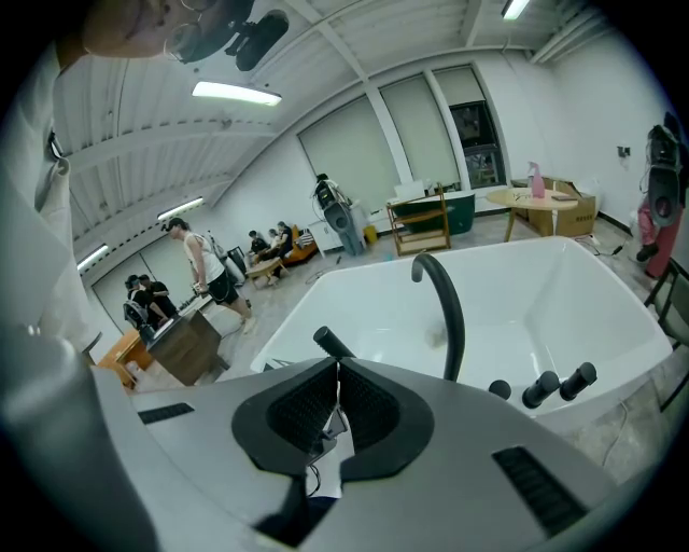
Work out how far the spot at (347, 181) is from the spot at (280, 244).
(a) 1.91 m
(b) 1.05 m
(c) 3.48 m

(a)

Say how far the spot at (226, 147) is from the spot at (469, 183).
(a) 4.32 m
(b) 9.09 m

(a)

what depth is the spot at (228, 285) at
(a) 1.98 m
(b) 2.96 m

(a)

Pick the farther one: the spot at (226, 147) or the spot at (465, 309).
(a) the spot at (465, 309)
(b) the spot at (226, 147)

(b)

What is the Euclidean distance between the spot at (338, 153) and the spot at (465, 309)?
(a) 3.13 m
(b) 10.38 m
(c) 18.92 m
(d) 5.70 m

(a)

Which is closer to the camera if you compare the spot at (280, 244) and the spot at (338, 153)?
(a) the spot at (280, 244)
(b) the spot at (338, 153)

(b)

